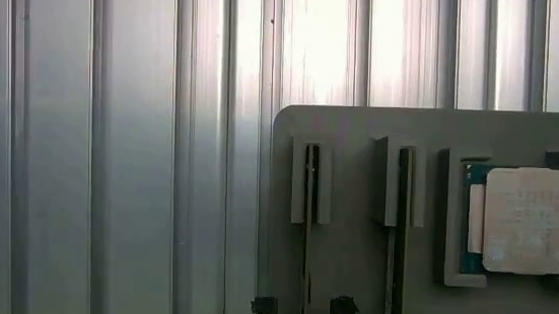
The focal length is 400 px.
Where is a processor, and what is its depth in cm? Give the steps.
Location: (531, 220)
Endpoints: (525, 274), (529, 168)
Size in pixels = √((529 - 525)² + (274 - 168)²) = 106 px
Real size ≈ 4.3 cm
Distance from the camera = focal length × real size / size in pixels = 400 × 4.3 / 106 = 16.2 cm
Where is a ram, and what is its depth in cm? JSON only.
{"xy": [306, 239], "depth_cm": 15.7}
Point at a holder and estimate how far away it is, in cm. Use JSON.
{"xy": [355, 249], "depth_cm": 17.6}
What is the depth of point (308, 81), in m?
0.182
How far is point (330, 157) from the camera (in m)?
0.153
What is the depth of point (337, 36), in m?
0.181
